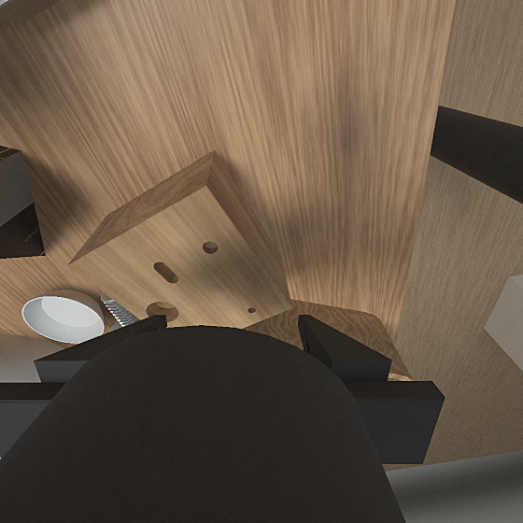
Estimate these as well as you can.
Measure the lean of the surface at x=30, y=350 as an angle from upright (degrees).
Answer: 18 deg
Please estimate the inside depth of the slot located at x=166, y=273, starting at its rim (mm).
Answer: 8 millimetres
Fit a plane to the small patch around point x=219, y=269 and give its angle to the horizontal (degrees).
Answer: 0 deg
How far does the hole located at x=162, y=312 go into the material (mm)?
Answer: 12 millimetres
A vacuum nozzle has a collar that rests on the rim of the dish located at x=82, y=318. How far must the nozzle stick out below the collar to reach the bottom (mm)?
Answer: 13 millimetres
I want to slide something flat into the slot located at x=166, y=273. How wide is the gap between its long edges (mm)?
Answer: 7 millimetres
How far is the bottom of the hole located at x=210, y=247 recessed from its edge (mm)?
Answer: 5 millimetres
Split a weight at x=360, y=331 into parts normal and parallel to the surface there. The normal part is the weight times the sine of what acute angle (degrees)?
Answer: 0 deg
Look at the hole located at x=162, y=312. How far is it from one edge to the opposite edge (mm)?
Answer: 20 millimetres
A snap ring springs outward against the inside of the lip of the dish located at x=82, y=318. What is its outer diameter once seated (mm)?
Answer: 58 millimetres
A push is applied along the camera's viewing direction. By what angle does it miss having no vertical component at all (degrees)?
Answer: 52 deg
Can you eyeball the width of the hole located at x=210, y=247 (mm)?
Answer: 8 millimetres
